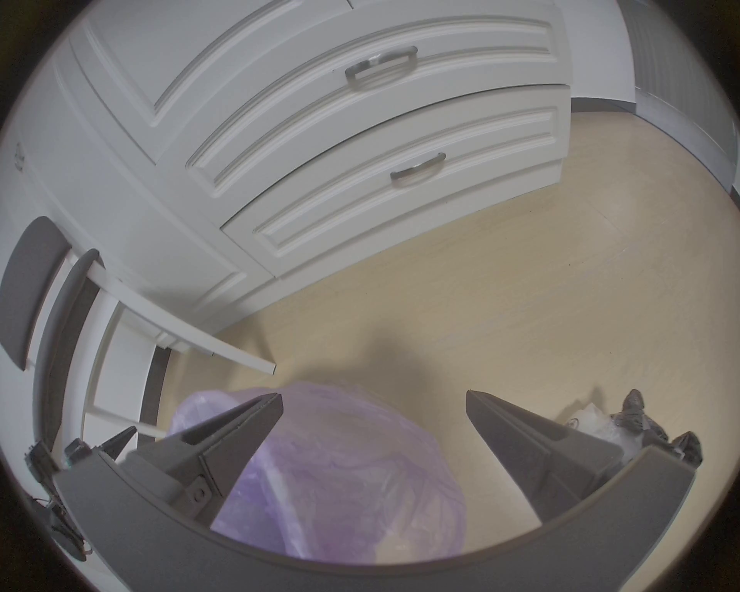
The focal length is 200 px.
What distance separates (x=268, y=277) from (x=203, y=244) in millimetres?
177

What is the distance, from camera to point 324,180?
32.0 centimetres

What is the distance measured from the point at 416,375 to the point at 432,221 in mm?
336

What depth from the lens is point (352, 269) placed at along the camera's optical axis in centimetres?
49.9

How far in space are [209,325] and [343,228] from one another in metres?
0.619

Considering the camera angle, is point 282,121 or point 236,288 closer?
point 282,121

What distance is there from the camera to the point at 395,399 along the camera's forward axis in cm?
30.2

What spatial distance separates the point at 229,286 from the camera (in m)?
0.469

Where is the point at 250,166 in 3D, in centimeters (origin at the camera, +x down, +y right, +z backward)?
(-21.7, -20.1, -26.6)

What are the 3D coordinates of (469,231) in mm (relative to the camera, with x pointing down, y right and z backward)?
(-148, 224, -411)

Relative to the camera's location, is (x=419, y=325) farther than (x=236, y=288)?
No

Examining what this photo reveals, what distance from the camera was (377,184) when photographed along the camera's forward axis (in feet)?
1.123

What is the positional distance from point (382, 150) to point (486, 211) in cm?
29.0

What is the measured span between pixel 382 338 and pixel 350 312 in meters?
0.101

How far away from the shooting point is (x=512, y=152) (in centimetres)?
30.0

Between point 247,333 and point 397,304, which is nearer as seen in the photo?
point 397,304

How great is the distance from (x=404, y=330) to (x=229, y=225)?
406mm

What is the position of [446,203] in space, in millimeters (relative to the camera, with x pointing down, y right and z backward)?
(-205, 167, -402)

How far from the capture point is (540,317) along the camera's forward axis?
0.264m

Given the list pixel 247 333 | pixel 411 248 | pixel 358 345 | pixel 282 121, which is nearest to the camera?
pixel 282 121

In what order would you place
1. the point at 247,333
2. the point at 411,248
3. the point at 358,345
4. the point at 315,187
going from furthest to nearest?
1. the point at 247,333
2. the point at 411,248
3. the point at 358,345
4. the point at 315,187

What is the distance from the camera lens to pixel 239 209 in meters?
0.320

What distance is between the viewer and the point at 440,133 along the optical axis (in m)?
0.275
